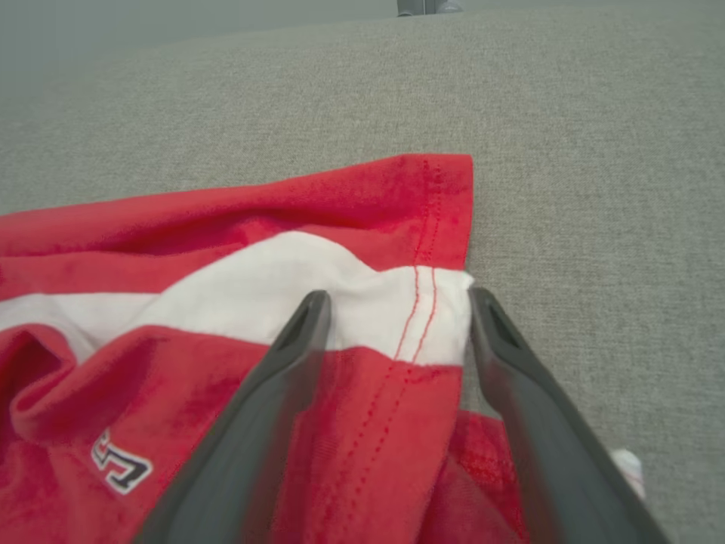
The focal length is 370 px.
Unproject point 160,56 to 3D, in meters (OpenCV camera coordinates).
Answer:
(-0.153, -0.163, 0.284)

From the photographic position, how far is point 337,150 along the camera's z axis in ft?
0.629

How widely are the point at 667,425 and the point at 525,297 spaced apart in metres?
0.058

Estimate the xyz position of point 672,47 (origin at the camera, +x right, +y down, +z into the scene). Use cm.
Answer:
(17.7, -12.8, 19.5)

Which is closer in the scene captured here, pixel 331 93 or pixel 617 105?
pixel 617 105

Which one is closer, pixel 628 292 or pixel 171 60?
pixel 628 292

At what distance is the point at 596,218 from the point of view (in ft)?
0.480

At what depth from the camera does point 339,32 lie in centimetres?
25.6

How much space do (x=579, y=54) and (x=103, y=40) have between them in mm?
725

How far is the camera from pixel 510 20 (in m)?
0.236

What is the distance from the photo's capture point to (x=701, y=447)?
104mm

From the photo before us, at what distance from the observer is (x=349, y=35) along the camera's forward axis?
254 millimetres

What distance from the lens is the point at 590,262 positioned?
0.452ft

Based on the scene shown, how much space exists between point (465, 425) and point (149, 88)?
0.945 feet

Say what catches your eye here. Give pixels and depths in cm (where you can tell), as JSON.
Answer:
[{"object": "leg hem", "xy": [423, 316]}, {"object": "cloth", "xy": [128, 250], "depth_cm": 16.8}]

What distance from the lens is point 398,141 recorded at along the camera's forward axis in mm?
186

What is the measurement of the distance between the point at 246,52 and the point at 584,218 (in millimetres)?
248

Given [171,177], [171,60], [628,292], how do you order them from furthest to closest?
[171,60] → [171,177] → [628,292]
